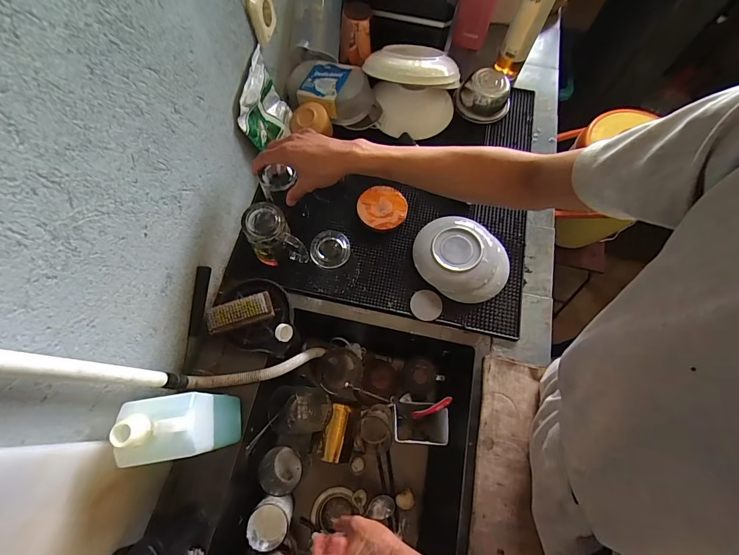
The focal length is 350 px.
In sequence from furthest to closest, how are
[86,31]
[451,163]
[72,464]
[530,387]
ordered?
[530,387] → [451,163] → [72,464] → [86,31]

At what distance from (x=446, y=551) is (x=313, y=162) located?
31.08 inches

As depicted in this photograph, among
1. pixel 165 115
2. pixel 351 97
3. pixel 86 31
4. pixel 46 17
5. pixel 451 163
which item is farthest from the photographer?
pixel 351 97

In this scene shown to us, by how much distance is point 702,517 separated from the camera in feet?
0.811

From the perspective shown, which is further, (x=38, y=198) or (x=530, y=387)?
(x=530, y=387)

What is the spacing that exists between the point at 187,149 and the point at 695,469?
2.016 ft

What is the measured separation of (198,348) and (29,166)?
14.57 inches

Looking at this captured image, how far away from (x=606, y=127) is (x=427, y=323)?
2.957 ft

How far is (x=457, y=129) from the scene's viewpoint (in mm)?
803

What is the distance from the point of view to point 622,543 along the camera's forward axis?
0.327 metres

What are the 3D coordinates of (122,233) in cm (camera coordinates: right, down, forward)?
(-28.1, -5.0, 38.4)

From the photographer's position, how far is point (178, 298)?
0.525 metres

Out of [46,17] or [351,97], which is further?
[351,97]

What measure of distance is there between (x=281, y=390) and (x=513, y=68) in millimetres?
908

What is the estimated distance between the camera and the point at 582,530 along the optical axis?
0.430 m

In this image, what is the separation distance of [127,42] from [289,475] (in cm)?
74.2

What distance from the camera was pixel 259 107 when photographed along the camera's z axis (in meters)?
0.647

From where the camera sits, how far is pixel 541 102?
858 mm

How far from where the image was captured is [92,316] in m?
0.367

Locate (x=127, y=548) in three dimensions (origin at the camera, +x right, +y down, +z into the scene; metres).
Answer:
(-0.320, 0.356, 0.455)

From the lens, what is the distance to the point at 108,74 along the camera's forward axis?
323 millimetres

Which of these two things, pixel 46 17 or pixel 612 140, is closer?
pixel 46 17

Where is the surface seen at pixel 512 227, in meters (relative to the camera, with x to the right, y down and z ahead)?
(0.283, -0.101, 0.697)
